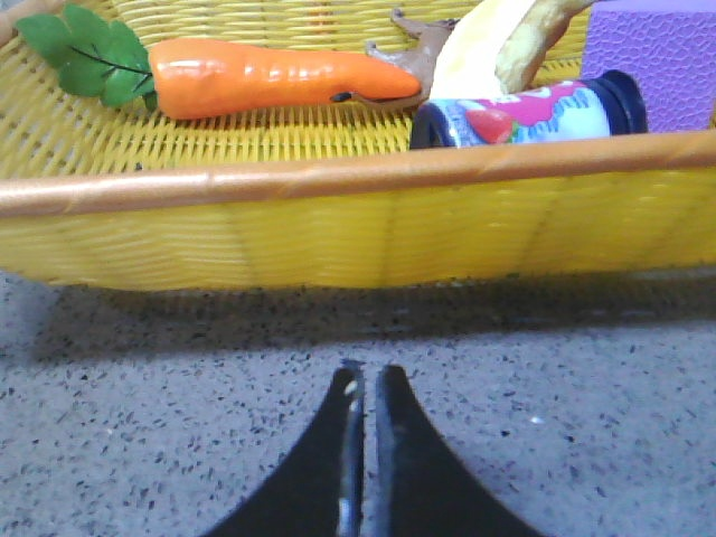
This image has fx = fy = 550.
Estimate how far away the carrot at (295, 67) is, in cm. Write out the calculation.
Actual span ≈ 12.0 cm
Edges: (154, 81), (378, 59)
Span in the image = √((378 - 154)² + (81 - 59)²) = 225 px
Depth = focal length · actual span / span in the image = 550 · 12.0 / 225 = 29.3 cm
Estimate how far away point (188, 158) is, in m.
0.275
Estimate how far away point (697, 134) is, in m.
0.132
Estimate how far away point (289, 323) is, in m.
0.189
